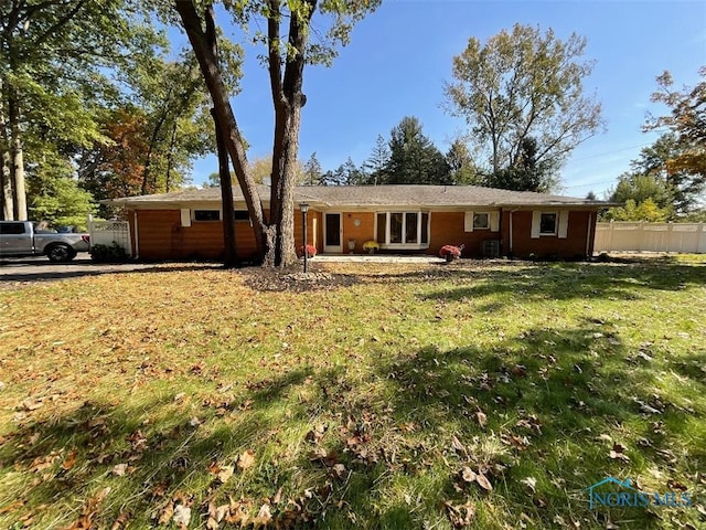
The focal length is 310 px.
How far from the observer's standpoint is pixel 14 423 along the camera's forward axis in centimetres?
241

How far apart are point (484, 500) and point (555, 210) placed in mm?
15668

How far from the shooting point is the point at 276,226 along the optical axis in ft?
29.6

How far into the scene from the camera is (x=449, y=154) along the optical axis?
31.2m

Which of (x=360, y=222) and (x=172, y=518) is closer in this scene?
(x=172, y=518)

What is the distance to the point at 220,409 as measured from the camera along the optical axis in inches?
102

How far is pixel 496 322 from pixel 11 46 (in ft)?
61.5

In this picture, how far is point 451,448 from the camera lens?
7.02ft

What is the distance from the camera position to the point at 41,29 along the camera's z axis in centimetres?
1362

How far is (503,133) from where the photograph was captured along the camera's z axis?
25.8 metres

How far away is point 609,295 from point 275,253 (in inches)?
310

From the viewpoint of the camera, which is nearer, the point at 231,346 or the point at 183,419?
the point at 183,419

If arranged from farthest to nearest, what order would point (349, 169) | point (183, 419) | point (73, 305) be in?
1. point (349, 169)
2. point (73, 305)
3. point (183, 419)

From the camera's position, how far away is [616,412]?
8.07ft

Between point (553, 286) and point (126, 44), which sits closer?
point (553, 286)

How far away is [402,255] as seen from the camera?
14461mm

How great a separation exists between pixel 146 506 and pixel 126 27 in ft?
64.5

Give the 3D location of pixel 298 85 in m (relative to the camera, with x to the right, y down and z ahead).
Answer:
(-1.54, -5.06, 8.73)

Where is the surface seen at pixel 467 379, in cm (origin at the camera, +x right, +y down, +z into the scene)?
(110, 110, 299)

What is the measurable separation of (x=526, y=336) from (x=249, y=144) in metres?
23.0

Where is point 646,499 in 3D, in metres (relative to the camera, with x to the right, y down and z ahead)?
(1.66, 1.32, 1.74)

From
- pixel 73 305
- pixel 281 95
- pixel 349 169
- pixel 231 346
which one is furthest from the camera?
pixel 349 169

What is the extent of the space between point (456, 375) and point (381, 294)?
3.31 meters
